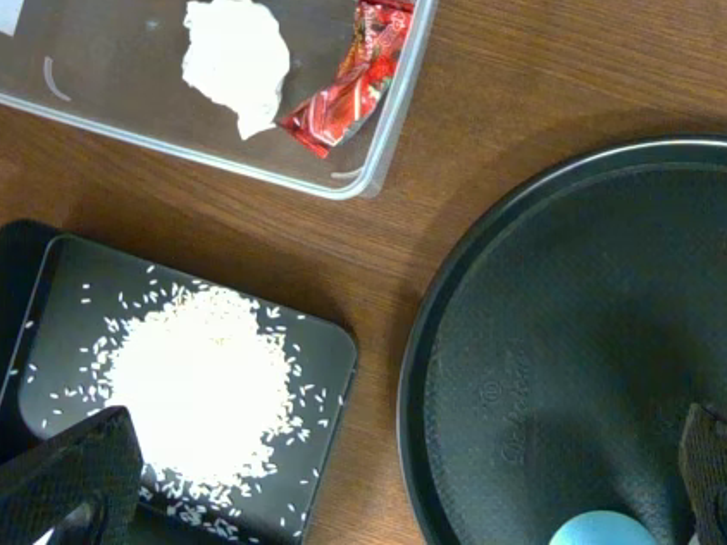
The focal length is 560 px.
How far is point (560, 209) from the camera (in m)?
0.380
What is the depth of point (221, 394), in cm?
39.8
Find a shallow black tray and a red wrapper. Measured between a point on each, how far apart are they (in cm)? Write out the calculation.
Shallow black tray: pixel (641, 287), depth ≈ 37.1 cm
Red wrapper: pixel (331, 114), depth ≈ 37.5 cm
Offset across the image ≈ 23.6 cm
Depth offset = 37.5 - 37.1 = 0.4 cm
Total distance = √(offset across the image² + depth offset²) = √(23.6² + 0.4²) = 23.6 cm
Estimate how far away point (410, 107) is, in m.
0.402
